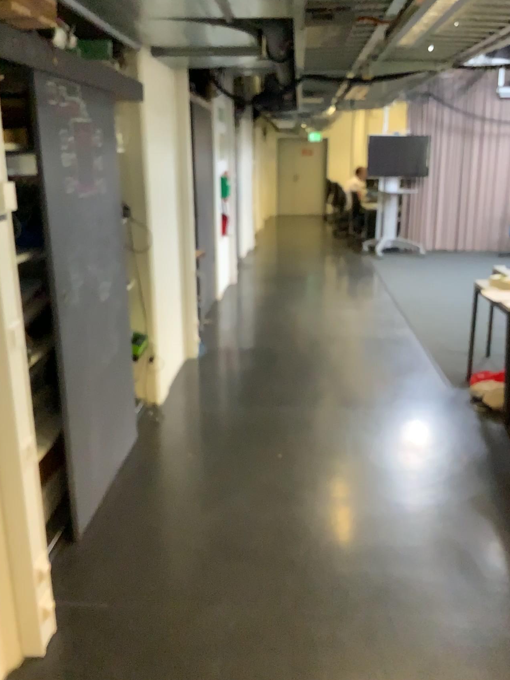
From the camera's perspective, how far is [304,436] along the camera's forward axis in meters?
3.80

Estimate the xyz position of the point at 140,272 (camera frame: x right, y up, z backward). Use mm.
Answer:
(-724, 430, -4062)

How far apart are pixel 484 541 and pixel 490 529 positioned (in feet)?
0.35

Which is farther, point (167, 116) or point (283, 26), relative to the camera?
point (167, 116)

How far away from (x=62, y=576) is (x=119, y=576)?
22 centimetres

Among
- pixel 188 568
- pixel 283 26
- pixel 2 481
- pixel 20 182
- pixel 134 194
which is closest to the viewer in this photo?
pixel 2 481

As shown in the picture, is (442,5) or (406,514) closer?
(442,5)

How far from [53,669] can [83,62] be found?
2.29m

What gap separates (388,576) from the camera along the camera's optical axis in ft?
8.29

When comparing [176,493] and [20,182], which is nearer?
[20,182]

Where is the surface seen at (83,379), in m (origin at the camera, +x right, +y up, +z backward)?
(-0.76, -0.18, -2.87)

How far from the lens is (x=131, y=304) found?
13.2ft

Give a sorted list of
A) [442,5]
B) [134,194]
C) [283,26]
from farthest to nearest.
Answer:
[134,194] > [283,26] > [442,5]

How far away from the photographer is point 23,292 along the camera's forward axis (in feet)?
9.35

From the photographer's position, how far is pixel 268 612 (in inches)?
92.2

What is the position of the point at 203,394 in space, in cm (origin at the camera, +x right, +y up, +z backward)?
(-36, -38, -448)

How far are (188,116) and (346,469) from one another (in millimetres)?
2864

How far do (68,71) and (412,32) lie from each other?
55.3 inches

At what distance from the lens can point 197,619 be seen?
2.31 meters

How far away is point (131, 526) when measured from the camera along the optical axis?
2881 mm

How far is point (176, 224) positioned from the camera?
4.46 m

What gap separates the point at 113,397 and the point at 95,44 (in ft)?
5.77

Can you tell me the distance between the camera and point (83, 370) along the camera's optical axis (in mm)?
2873
